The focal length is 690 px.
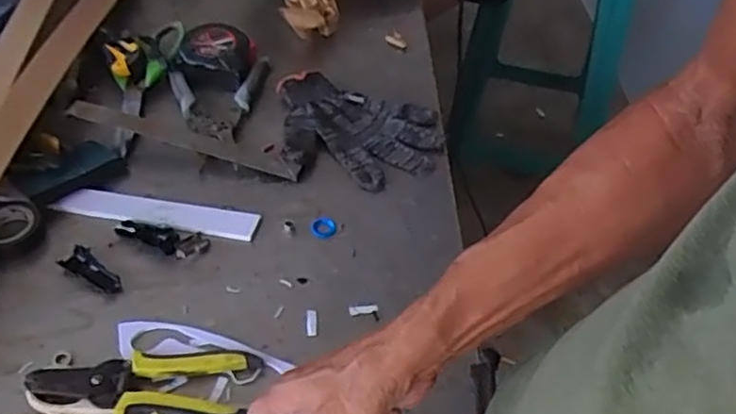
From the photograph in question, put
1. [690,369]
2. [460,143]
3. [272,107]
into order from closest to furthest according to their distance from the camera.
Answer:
[690,369], [272,107], [460,143]

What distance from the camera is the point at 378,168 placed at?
71.8cm

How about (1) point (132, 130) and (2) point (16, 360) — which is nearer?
(2) point (16, 360)

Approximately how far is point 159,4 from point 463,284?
709 millimetres

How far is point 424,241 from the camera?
65.3 centimetres

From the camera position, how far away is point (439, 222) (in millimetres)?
668

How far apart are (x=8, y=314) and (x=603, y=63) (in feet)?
4.245

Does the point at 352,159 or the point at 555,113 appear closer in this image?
the point at 352,159

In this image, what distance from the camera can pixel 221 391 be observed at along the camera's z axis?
538 millimetres

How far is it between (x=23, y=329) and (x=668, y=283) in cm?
49.8

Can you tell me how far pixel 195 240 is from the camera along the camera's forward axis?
0.636 metres

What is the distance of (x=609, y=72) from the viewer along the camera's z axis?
1513mm

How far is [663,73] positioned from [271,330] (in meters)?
1.672

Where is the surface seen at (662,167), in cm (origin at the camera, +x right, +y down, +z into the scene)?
(17.4, -2.3, 41.6)

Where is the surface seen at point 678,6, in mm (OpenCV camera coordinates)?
(806, -521, 1834)

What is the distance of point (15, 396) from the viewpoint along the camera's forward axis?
20.66 inches

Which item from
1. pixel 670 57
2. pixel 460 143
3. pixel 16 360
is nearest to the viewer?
pixel 16 360

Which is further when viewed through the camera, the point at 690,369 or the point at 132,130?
the point at 132,130

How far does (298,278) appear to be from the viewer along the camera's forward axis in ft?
2.018

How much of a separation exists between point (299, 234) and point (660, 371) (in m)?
0.416

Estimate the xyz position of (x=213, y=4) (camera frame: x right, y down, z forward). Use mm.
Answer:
(-216, -283, 958)

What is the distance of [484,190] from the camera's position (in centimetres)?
176.5

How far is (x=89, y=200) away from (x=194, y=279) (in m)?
0.145
